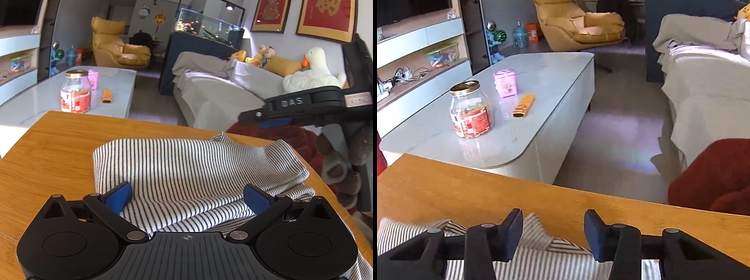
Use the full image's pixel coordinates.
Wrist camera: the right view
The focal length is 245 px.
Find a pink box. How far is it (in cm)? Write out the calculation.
Pixel: (505, 84)
Opposite edges: (495, 85), (516, 81)
Apparent size = sqrt((516 - 495)**2 + (85 - 81)**2) = 21 px
Actual size ~ 7.8 cm
Distance = focal length * actual size / apparent size = 245 * 7.8 / 21 = 91.0 cm
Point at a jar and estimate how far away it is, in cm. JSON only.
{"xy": [471, 115], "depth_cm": 63.1}
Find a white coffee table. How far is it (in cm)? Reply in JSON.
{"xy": [549, 89], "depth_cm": 91.3}
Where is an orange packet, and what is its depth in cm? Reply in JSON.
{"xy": [524, 105], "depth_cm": 77.3}
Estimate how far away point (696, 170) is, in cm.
48.9
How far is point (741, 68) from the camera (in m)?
0.911
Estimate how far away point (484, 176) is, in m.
0.336
